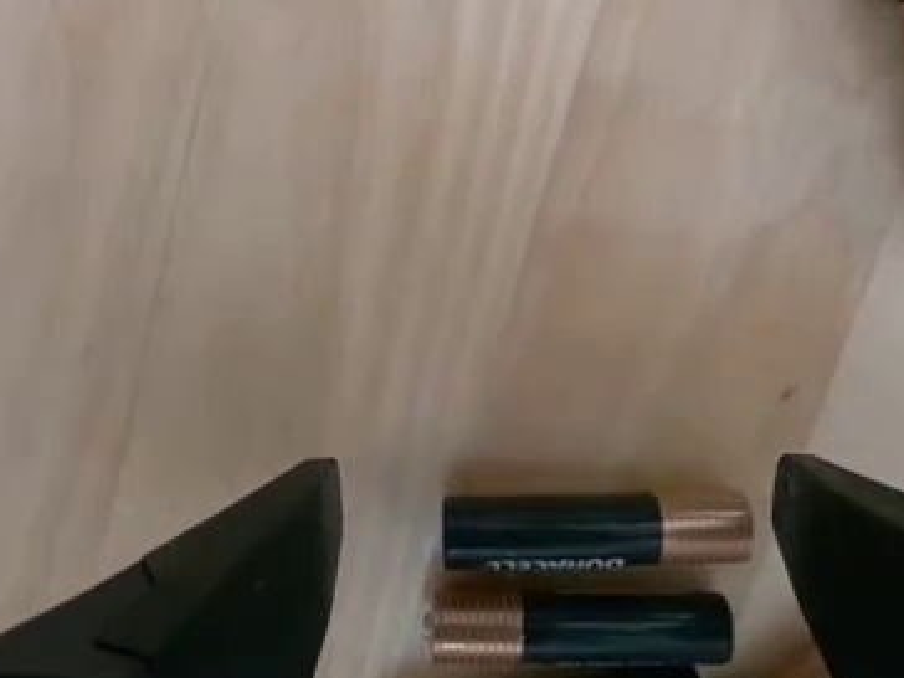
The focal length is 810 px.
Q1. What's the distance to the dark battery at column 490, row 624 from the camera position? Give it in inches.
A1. 4.3 inches

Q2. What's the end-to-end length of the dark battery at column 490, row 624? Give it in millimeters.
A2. 42 millimeters

